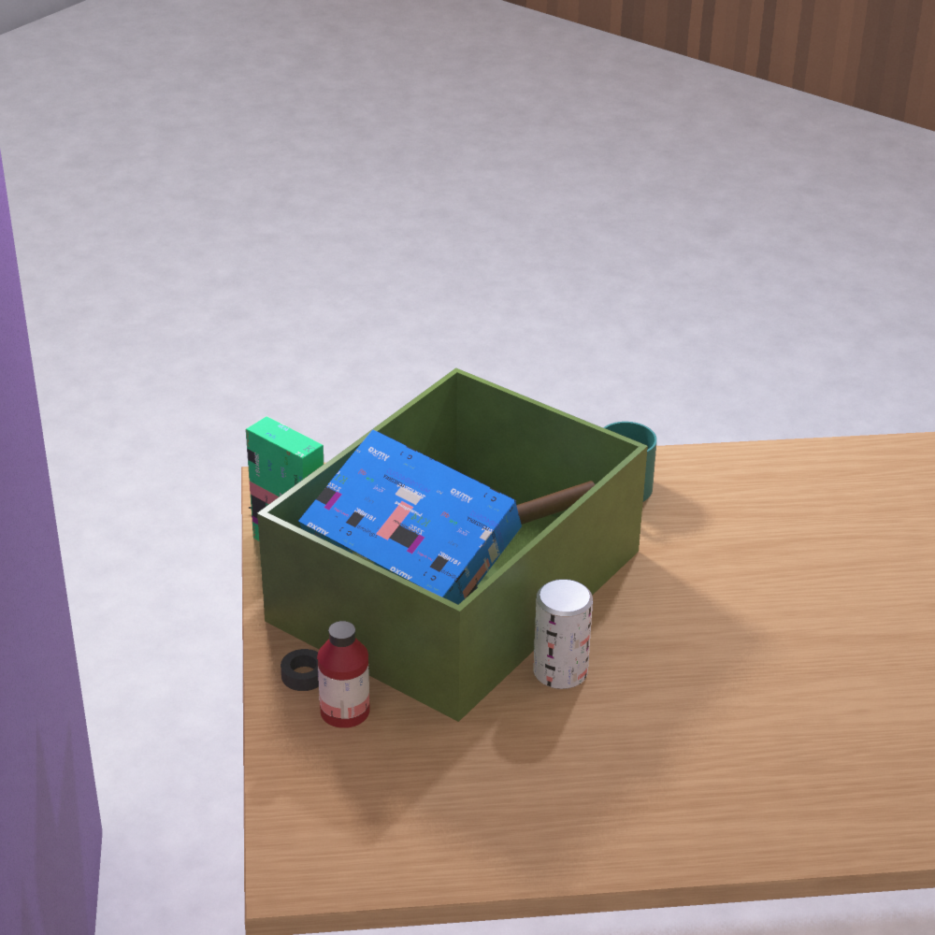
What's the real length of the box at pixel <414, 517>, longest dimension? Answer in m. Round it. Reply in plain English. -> I'd guess 0.2 meters.
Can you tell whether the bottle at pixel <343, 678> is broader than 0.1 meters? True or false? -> false
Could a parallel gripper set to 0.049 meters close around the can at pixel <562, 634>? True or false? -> false
